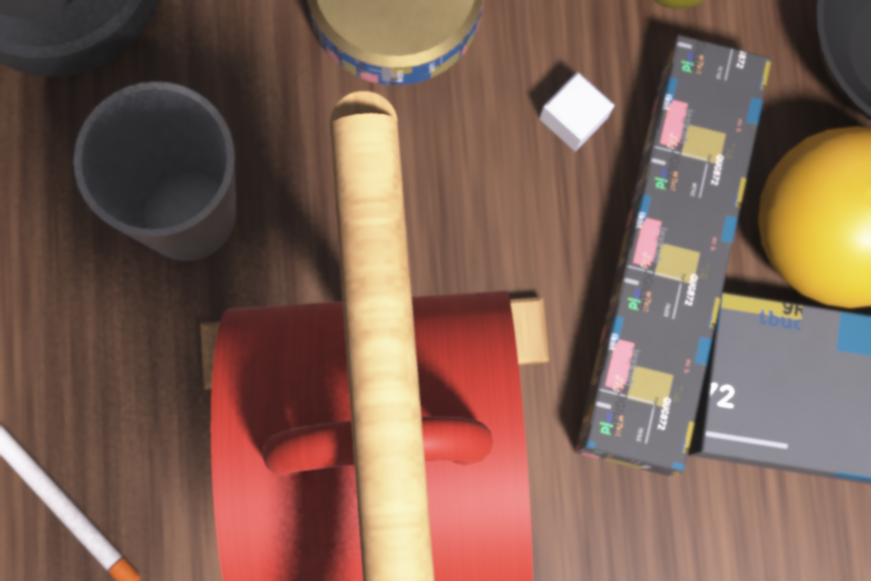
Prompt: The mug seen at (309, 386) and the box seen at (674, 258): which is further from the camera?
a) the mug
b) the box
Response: b

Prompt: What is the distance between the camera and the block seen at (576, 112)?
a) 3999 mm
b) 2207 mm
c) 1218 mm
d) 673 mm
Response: d

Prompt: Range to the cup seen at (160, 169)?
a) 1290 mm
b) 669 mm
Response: b

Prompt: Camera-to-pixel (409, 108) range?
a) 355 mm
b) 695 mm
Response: b

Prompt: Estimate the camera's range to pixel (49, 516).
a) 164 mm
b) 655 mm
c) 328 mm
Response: b

